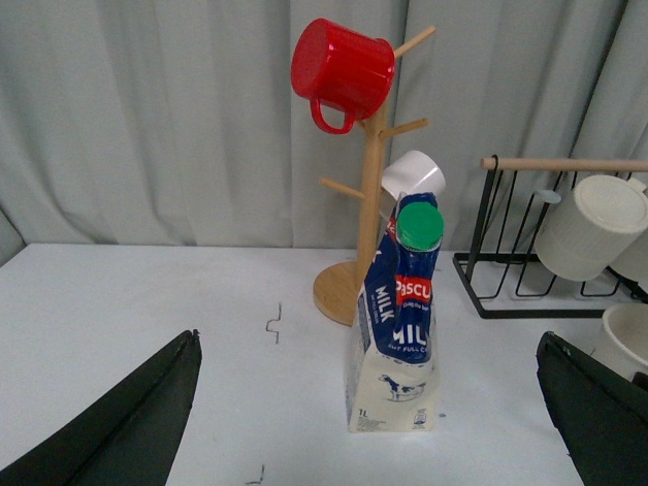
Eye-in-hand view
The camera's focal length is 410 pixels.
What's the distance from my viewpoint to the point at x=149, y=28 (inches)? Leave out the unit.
17.4
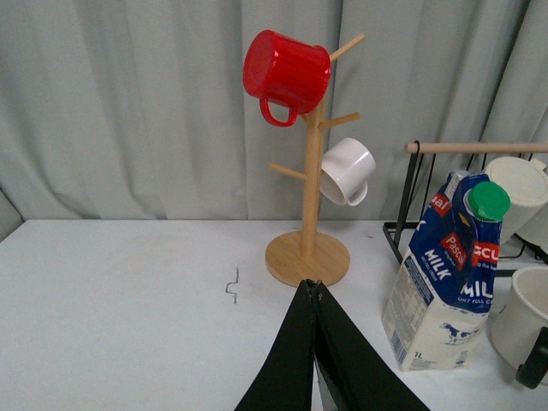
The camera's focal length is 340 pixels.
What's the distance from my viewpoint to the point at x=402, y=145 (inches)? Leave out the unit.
20.5
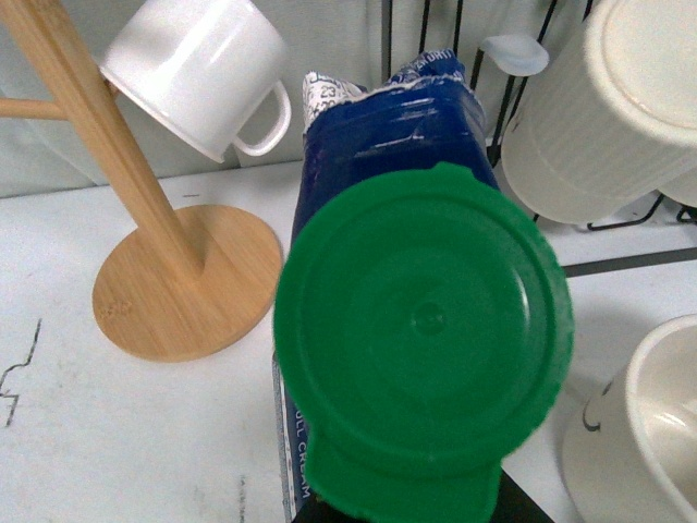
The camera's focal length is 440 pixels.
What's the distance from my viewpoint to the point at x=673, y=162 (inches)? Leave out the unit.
6.6
